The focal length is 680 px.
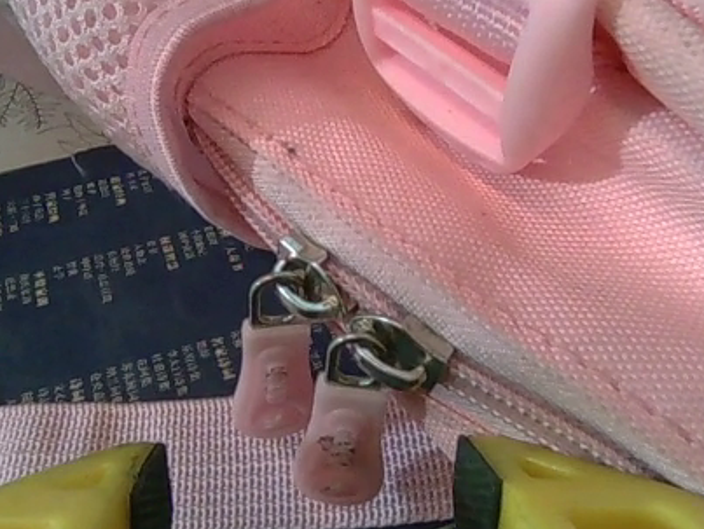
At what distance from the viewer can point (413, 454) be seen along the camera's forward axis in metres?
0.132

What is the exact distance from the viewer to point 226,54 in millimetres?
95

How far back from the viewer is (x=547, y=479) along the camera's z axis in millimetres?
81

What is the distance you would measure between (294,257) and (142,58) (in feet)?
0.114

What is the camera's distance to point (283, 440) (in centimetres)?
13.3

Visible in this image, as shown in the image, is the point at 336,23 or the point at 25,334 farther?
the point at 25,334

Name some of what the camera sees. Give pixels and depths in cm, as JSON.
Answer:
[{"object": "loose strap", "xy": [4, 467], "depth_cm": 12.4}, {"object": "pink buckle", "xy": [476, 4], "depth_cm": 7.8}]

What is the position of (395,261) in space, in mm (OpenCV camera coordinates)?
(5, -1, 86)

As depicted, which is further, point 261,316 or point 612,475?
point 261,316

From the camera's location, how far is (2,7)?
0.945 feet

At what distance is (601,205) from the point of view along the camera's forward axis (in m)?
0.090

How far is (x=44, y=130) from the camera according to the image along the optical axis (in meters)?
0.230

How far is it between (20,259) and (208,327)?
5.2cm

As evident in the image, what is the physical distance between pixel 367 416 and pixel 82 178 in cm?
11.8

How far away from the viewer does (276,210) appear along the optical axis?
97mm

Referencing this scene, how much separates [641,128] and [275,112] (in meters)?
0.048

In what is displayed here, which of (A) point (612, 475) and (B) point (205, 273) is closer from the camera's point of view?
(A) point (612, 475)

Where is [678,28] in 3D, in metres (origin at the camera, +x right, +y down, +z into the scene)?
(0.036, -0.026, 0.075)
